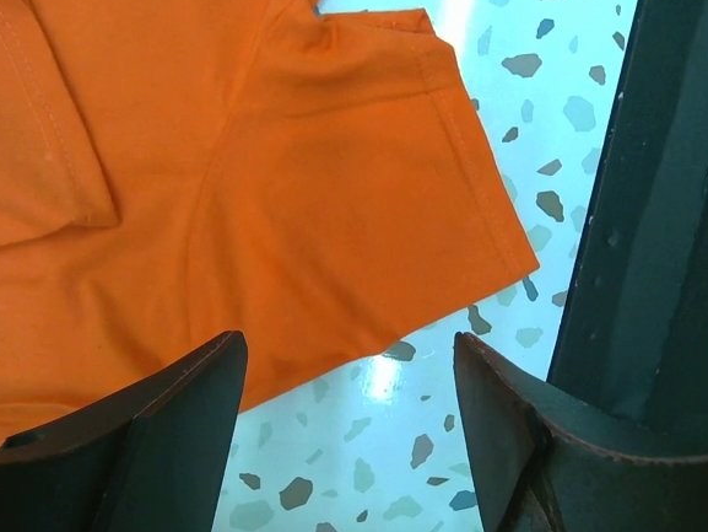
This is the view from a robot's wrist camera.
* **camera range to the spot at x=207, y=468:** 11.5 cm
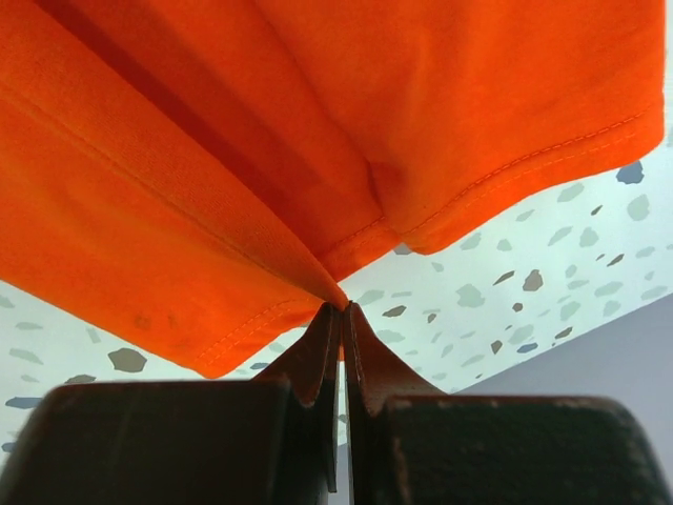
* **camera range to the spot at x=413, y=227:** 15.6 cm
